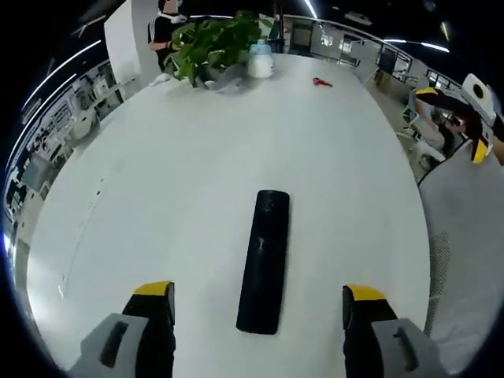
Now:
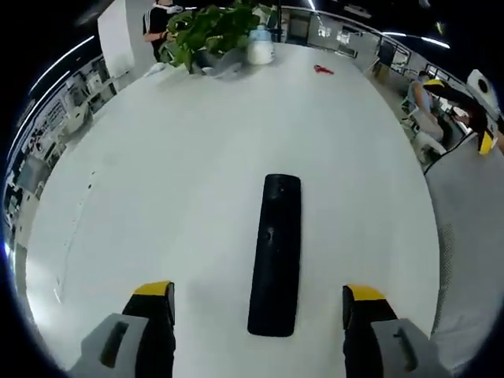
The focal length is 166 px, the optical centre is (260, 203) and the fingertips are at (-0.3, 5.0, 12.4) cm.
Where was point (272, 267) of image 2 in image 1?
[260, 271]
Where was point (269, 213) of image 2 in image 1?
[260, 224]
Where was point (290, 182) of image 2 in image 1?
[280, 197]
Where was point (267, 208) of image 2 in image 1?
[258, 219]
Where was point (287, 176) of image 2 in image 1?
[278, 191]
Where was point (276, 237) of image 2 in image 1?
[265, 245]
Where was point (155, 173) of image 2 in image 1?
[160, 183]
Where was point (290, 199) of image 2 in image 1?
[279, 213]
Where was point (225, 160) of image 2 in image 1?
[224, 173]
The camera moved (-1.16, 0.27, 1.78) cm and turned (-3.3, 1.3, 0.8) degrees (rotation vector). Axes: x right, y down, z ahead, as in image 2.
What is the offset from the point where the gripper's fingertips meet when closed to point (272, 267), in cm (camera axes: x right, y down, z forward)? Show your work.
Same point in image 1: (260, 271)
Lens distortion: small
With the camera's turn undone = (260, 271) rotated by (3.3, -1.3, -0.8) degrees = (257, 260)
Shift in x = 257 - 272 = -15 px
Pixels from centre = 257 - 260 = -3 px
Depth = (focal length × move right - pixels from centre × move ahead) / shift = (166 × (-1.16) - (-3) × 1.78) / (-15) = (-192.56 - (-5.34)) / (-15) = -187.22 / (-15) = 12.5 cm
Right of the camera ≈ 0.9 cm
Down from the camera ≈ 5.0 cm
Offset = (right, down, depth) - fingertips = (0.9, 5.0, 12.5) - (-0.3, 5.0, 12.4) = (1.2, 0.0, 0.1) cm
Between the fingers? yes
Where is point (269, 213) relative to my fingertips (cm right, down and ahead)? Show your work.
Same point in image 1: (260, 224)
Lens distortion: small
With the camera's turn undone = (260, 224) rotated by (3.3, -1.3, -0.8) degrees = (256, 214)
Shift in x = 256 - 269 = -13 px
Pixels from centre = 256 - 260 = -4 px
Depth = (focal length × move right - pixels from centre × move ahead) / shift = (166 × (-1.16) - (-4) × 1.78) / (-13) = (-192.56 - (-7.12)) / (-13) = -185.44 / (-13) = 14.3 cm
Right of the camera = (x - centre x) × depth / focal length = (269 - 260) × 14.3 / 166 = 0.8 cm
Down from the camera = (y - centre y) × depth / focal length = (213 - 203) × 14.3 / 166 = 0.9 cm
Offset = (right, down, depth) - fingertips = (0.8, 0.9, 14.3) - (-0.3, 5.0, 12.4) = (1.1, -4.1, 1.9) cm
Between the fingers? no
